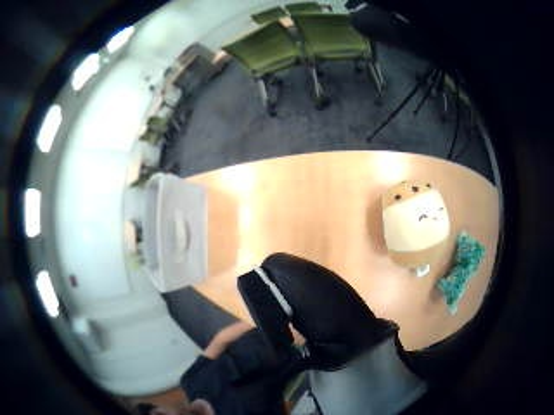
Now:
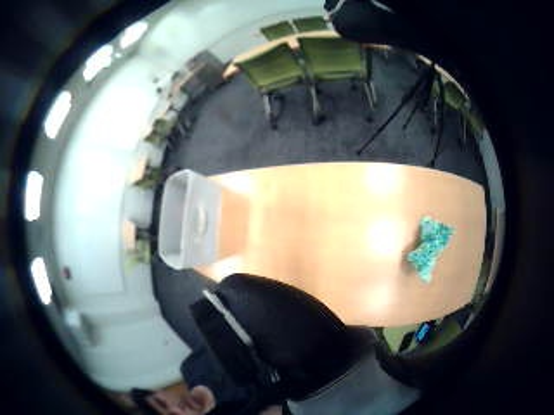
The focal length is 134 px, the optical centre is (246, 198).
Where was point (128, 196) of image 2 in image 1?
[128, 197]
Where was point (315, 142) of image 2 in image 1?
[320, 128]
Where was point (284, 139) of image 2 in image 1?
[285, 126]
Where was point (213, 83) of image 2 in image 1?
[207, 75]
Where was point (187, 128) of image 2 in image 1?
[182, 123]
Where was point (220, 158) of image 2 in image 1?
[217, 151]
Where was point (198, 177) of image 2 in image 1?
[172, 180]
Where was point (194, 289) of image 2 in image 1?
hidden
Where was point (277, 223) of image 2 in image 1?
[274, 238]
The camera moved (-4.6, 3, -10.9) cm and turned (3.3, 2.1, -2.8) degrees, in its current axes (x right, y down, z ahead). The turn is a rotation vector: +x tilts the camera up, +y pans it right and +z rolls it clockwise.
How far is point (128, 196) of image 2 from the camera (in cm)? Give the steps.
In image 1: (128, 197)
Lens distortion: too large to triangulate
Depth ≈ 200.1 cm
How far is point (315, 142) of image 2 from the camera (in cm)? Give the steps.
In image 1: (320, 128)
Lens distortion: too large to triangulate
Depth ≈ 103.9 cm
